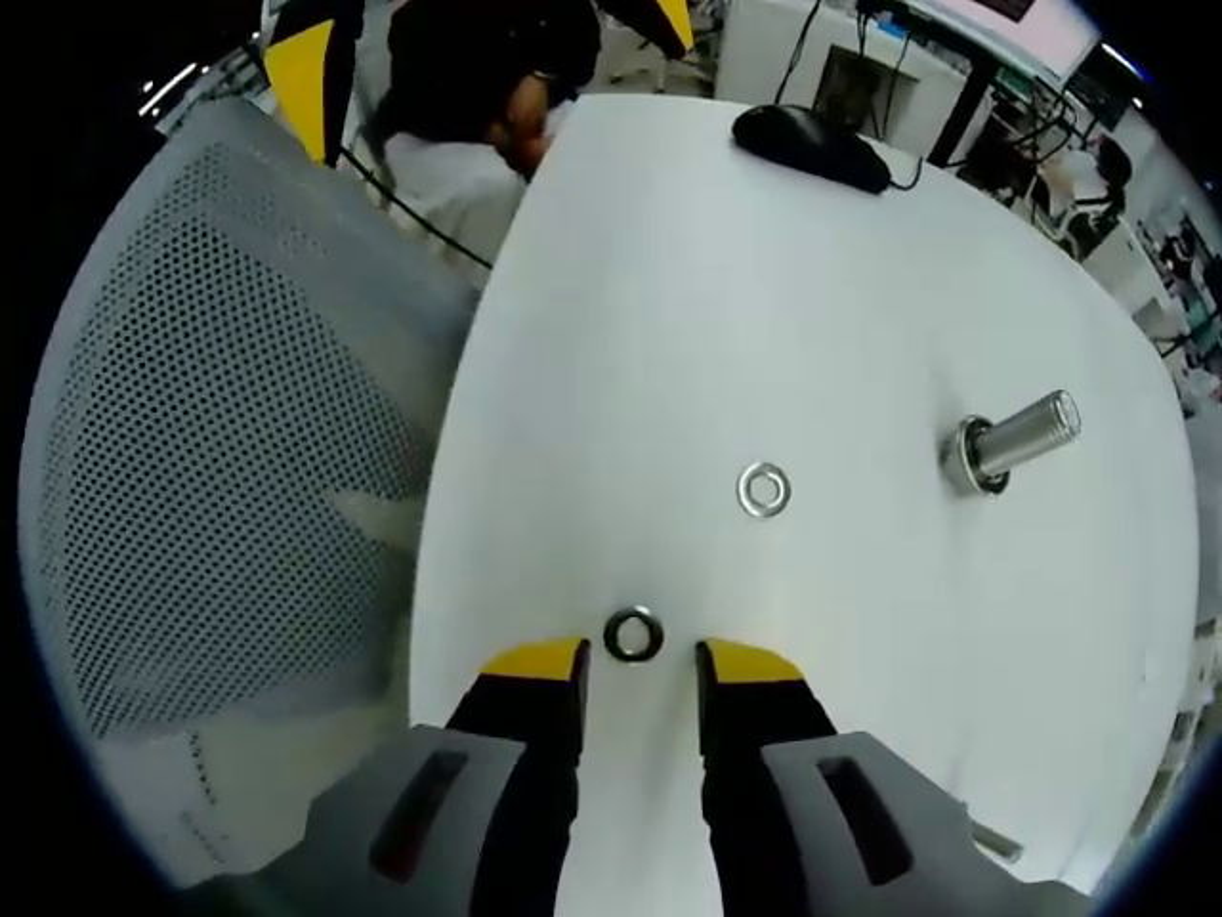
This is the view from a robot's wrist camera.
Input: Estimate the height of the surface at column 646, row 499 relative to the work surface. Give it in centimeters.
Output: 0.0 centimetres
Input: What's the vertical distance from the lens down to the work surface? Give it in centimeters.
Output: 13.3 centimetres
